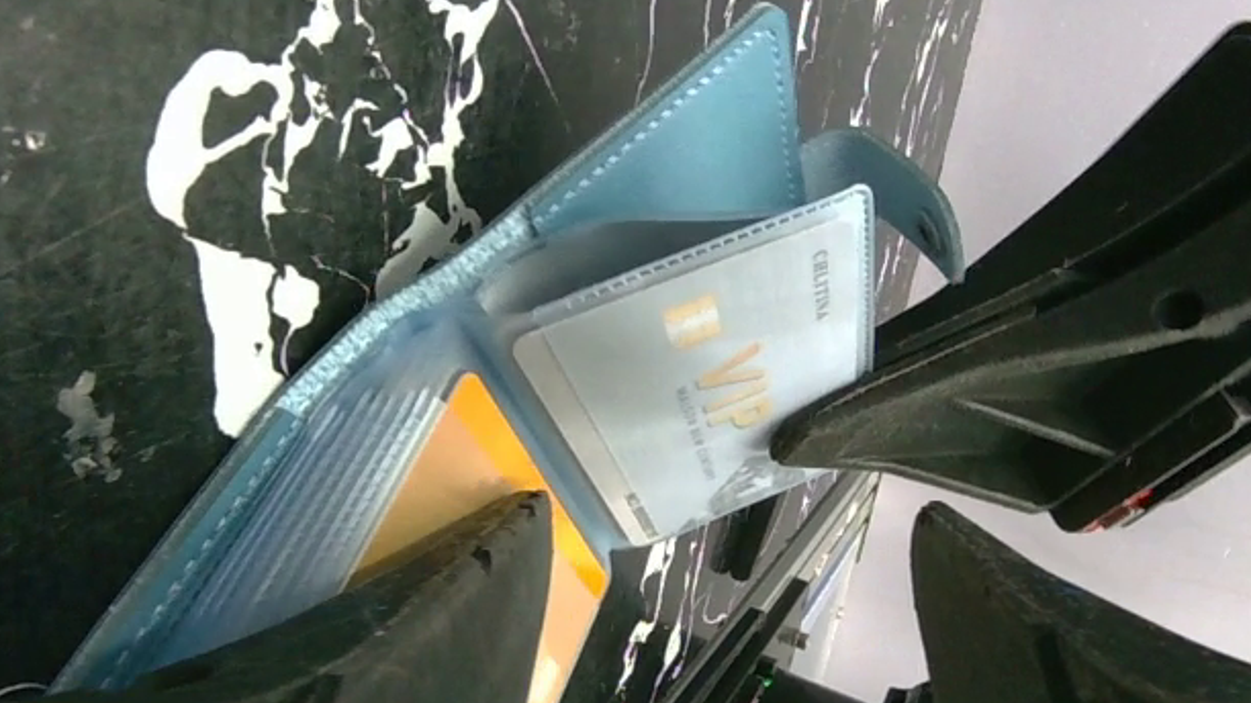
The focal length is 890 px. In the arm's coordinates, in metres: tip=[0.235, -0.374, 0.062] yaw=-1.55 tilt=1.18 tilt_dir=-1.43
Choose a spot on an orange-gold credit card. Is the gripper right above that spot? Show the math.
Orange-gold credit card: pixel (477, 464)
Going straight down, the gripper lands at: (571, 465)
Gap right in the image ≈ -0.020 m
Gap up in the image ≈ 0.018 m
Image right, in the arm's axes = (cos(yaw), sin(yaw)) = (cos(-1.55), sin(-1.55)) = (0.021, -1.000)
Image up, in the arm's axes = (-sin(yaw), cos(yaw)) = (1.000, 0.021)
Move = gap right × image right + gap up × image up = -0.020 × (0.021, -1.000) + 0.018 × (1.000, 0.021) = (0.018, 0.020) m
New position = tip + move = (0.235, -0.374) + (0.018, 0.020) = (0.253, -0.354) m
Length of the move = √(0.018² + 0.020²) = 0.027 m
Lined up (within 0.02 m)? 0.027 ≥ 0.02, so no
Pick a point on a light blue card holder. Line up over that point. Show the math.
Light blue card holder: pixel (700, 168)
Going straight down, the gripper lands at: (571, 465)
Gap right in the image ≈ 0.033 m
Gap up in the image ≈ 0.043 m
Image right, in the arm's axes = (cos(yaw), sin(yaw)) = (cos(-1.55), sin(-1.55)) = (0.021, -1.000)
Image up, in the arm's axes = (-sin(yaw), cos(yaw)) = (1.000, 0.021)
Move = gap right × image right + gap up × image up = 0.033 × (0.021, -1.000) + 0.043 × (1.000, 0.021) = (0.044, -0.032) m
New position = tip + move = (0.235, -0.374) + (0.044, -0.032) = (0.279, -0.406) m
Length of the move = √(0.044² + (-0.032)²) = 0.054 m
Lined up before the move (within 0.02 m)? 0.054 ≥ 0.02, so no
